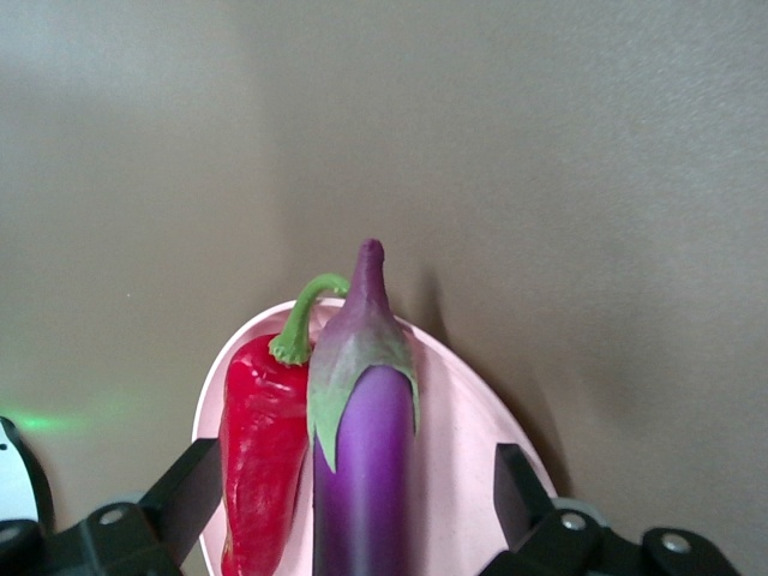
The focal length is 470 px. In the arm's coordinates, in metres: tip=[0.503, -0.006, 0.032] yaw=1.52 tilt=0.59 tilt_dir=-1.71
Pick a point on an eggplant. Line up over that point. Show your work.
Eggplant: pixel (360, 468)
Where the gripper would land: (358, 468)
Error right in the image ≈ 0.014 m
Error up in the image ≈ 0.009 m
Image right, in the arm's axes = (cos(yaw), sin(yaw)) = (cos(1.52), sin(1.52)) = (0.051, 0.999)
Image up, in the arm's axes = (-sin(yaw), cos(yaw)) = (-0.999, 0.051)
Move = error right · image right + error up · image up = 0.014 · (0.051, 0.999) + 0.009 · (-0.999, 0.051) = (-0.008, 0.014) m
New position = tip + move = (0.503, -0.006) + (-0.008, 0.014) = (0.495, 0.008) m
Distance to move = √((-0.008)² + 0.014²) = 0.016 m
Already lined up (within 0.02 m)? 0.016 < 0.02, so yes
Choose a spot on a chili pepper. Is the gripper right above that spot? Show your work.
Chili pepper: pixel (262, 445)
Where the gripper would land: (358, 468)
Error right in the image ≈ -0.058 m
Error up in the image ≈ -0.005 m (measured in the arm's xy plane; from this camera angle, the point appears above the landing spot)
Image right, in the arm's axes = (cos(yaw), sin(yaw)) = (cos(1.52), sin(1.52)) = (0.051, 0.999)
Image up, in the arm's axes = (-sin(yaw), cos(yaw)) = (-0.999, 0.051)
Move = error right · image right + error up · image up = -0.058 · (0.051, 0.999) + (-0.005) · (-0.999, 0.051) = (0.002, -0.058) m
New position = tip + move = (0.503, -0.006) + (0.002, -0.058) = (0.505, -0.064) m
Distance to move = √(0.002² + (-0.058)²) = 0.058 m
Lined up (within 0.02 m)? 0.058 ≥ 0.02, so no
